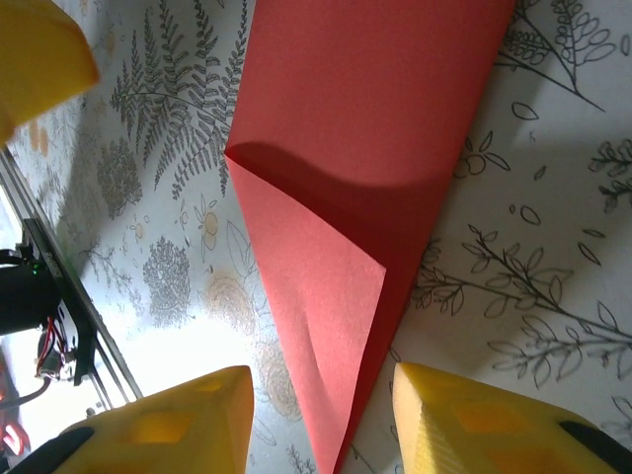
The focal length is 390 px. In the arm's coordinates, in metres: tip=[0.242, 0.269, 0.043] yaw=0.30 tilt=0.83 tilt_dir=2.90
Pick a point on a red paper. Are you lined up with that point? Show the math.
Red paper: pixel (360, 93)
Spot straight below the gripper: (387, 353)
Gap right in the picture ≈ -0.007 m
Gap up in the picture ≈ 0.076 m
Picture right, in the arm's axes = (cos(yaw), sin(yaw)) = (cos(0.30), sin(0.30)) = (0.955, 0.296)
Picture up, in the arm's axes = (-sin(yaw), cos(yaw)) = (-0.296, 0.955)
Move = gap right * picture right + gap up * picture up = -0.007 * (0.955, 0.296) + 0.076 * (-0.296, 0.955) = (-0.029, 0.071) m
Goal = tip + move = (0.242, 0.269) + (-0.029, 0.071) = (0.213, 0.340) m
Distance to move = sqrt((-0.029)^2 + 0.071^2) = 0.077 m
Lined up (within 0.02 m)? 0.077 >= 0.02, so no
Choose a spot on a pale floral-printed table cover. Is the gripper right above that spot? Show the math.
Pale floral-printed table cover: pixel (520, 303)
Spot straight below the gripper: (387, 353)
Gap right in the picture ≈ 0.035 m
Gap up in the picture ≈ 0.019 m
Picture right, in the arm's axes = (cos(yaw), sin(yaw)) = (cos(0.30), sin(0.30)) = (0.955, 0.296)
Picture up, in the arm's axes = (-sin(yaw), cos(yaw)) = (-0.296, 0.955)
Move = gap right * picture right + gap up * picture up = 0.035 * (0.955, 0.296) + 0.019 * (-0.296, 0.955) = (0.028, 0.029) m
Goal = tip + move = (0.242, 0.269) + (0.028, 0.029) = (0.270, 0.298) m
Distance to move = sqrt(0.028^2 + 0.029^2) = 0.040 m
Lined up (within 0.02 m)? 0.040 >= 0.02, so no
